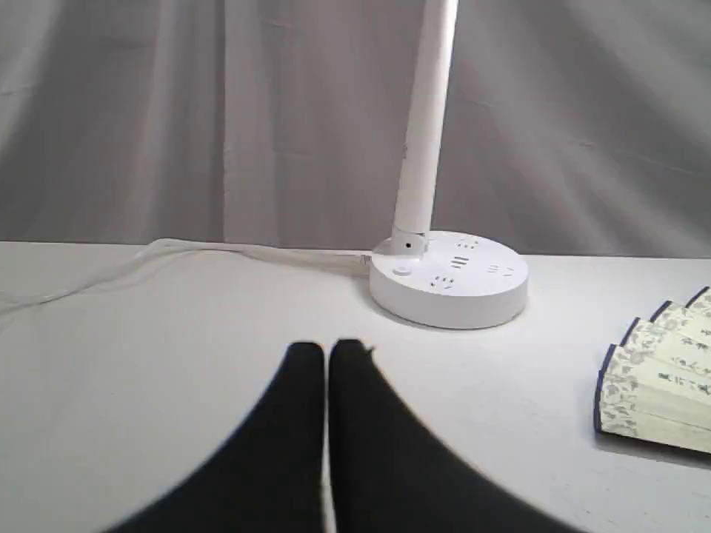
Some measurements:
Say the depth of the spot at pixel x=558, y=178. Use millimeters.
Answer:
It's 1427 mm away.
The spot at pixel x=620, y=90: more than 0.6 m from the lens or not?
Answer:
yes
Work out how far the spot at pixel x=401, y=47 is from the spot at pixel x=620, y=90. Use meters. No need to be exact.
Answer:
That's roughly 0.47 m.
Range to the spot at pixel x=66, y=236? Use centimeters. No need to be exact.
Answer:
145 cm or so.
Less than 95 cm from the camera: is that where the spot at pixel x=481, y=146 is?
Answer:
no
